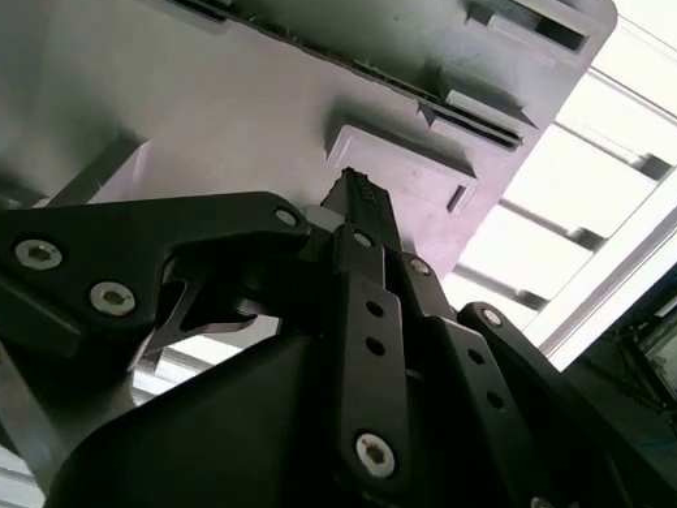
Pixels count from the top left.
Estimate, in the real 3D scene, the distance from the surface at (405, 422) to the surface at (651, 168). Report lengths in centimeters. They're about 19.7 cm apart.
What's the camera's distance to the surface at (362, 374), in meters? 0.079 m, roughly.
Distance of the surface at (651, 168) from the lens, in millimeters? About 217 mm.
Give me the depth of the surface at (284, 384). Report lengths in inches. Looks like 3.2 in.
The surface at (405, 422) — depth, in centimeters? 7.4 cm.
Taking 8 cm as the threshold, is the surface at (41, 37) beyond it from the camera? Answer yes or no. Yes
